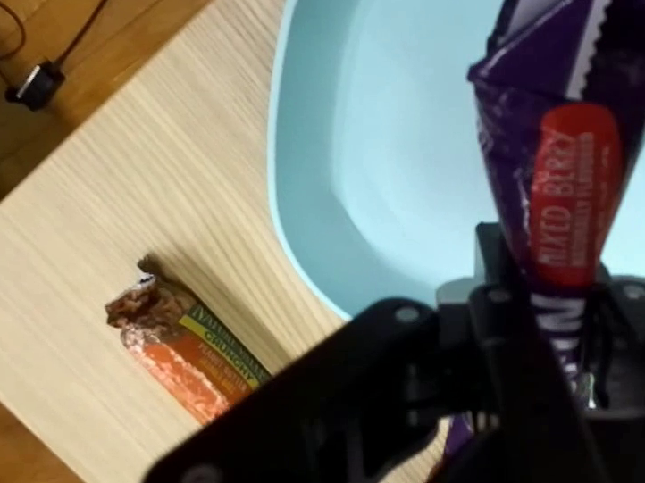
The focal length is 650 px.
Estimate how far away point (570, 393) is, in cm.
8.9
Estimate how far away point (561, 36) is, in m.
0.11
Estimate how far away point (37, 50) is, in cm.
129.1
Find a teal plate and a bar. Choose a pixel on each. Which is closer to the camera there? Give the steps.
Teal plate: at (406, 114), depth: about 26.0 cm
Bar: at (593, 78), depth: about 11.4 cm
Compare the depths: 11.4 < 26.0
Answer: bar
